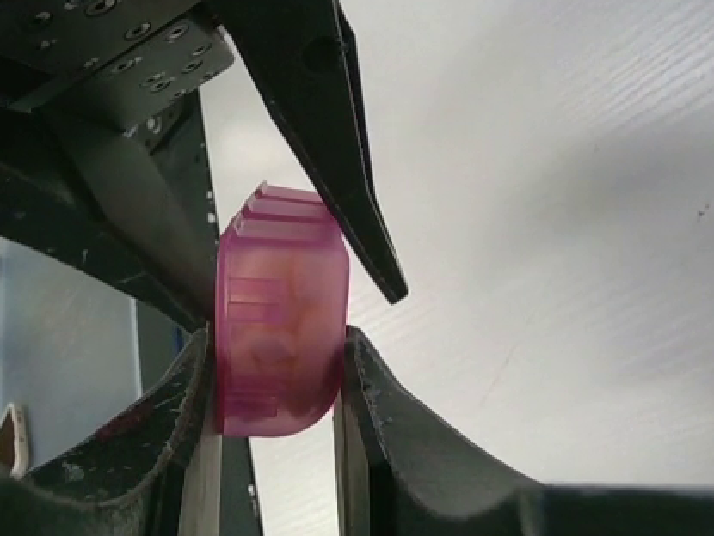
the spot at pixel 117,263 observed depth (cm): 14.9
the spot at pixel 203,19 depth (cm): 15.1
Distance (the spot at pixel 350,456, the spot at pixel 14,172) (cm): 8.1
